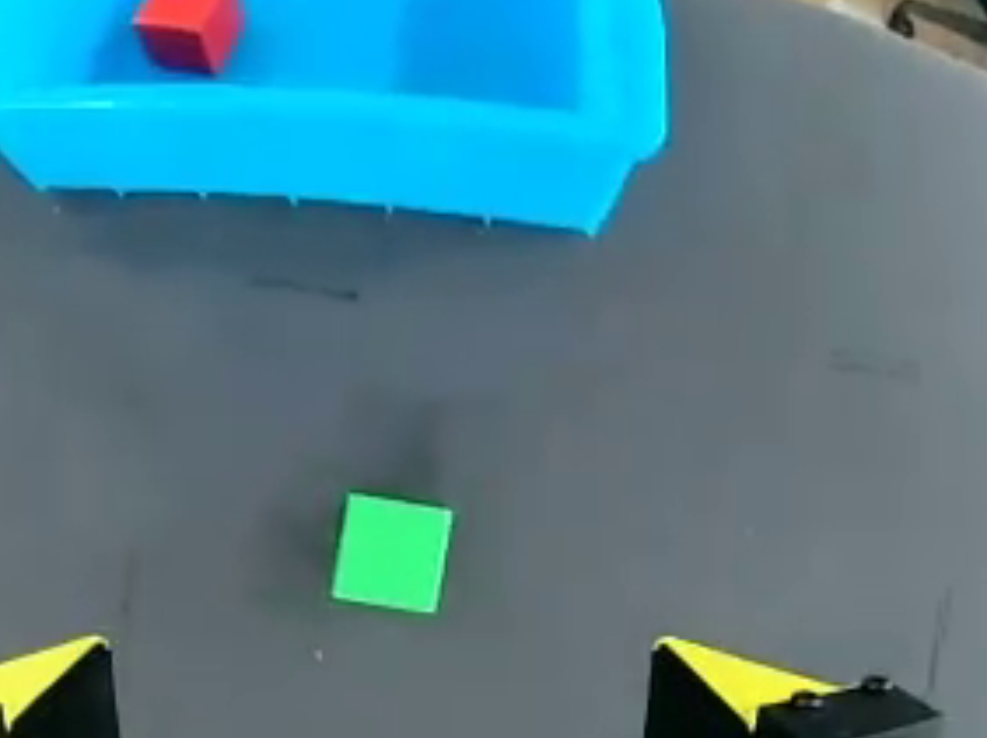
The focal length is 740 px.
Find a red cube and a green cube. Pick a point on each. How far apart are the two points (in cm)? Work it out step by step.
Red cube: at (183, 19), depth ≈ 23.9 cm
Green cube: at (393, 554), depth ≈ 19.9 cm
Difference across the image ≈ 19.9 cm
Depth difference = 23.9 − 19.9 = 4.0 cm
Total distance = √(difference across the image² + depth difference²) = √(19.9² + 4.0²) = 20.3 cm
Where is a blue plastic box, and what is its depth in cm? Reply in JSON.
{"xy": [320, 155], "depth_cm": 21.9}
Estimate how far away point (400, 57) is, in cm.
26.6
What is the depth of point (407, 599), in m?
0.196
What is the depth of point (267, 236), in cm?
25.0
